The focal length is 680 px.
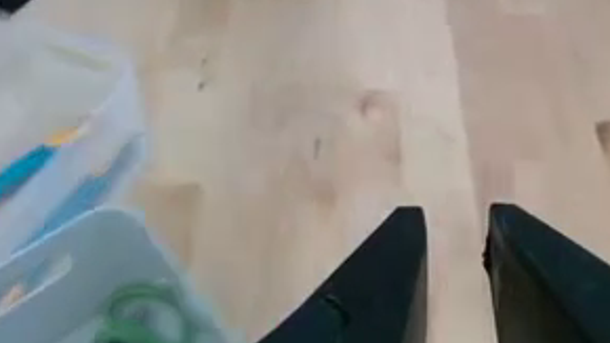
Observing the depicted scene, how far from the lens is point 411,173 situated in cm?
46.8

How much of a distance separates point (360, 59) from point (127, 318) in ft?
0.842

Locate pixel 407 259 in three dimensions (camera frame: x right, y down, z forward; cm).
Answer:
(1.3, 1.1, 8.5)

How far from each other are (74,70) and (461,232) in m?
0.295

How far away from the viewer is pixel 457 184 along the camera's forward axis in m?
0.459

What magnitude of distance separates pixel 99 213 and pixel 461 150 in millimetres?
240

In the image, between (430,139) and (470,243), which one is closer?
(470,243)

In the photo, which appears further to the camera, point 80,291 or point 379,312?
point 80,291

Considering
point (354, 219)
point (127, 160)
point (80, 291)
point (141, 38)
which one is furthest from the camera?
point (141, 38)

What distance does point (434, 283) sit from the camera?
0.419 metres

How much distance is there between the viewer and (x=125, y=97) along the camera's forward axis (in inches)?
17.83

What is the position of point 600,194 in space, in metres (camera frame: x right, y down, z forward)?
(0.197, 0.016, 0.438)

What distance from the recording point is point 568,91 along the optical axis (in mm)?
493

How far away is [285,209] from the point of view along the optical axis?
0.465 meters

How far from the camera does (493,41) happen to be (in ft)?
1.752

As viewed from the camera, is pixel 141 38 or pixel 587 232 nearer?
pixel 587 232

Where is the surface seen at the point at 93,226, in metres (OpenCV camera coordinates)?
(-0.112, 0.028, 0.387)

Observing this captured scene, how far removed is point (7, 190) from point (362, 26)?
292 mm

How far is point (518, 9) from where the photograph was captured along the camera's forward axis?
553 mm

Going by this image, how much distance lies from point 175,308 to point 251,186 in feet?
0.322

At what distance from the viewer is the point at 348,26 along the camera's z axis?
564mm

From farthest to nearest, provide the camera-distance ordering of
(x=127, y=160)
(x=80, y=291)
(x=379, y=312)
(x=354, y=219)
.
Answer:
(x=127, y=160) > (x=354, y=219) > (x=80, y=291) > (x=379, y=312)

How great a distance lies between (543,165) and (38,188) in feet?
1.067
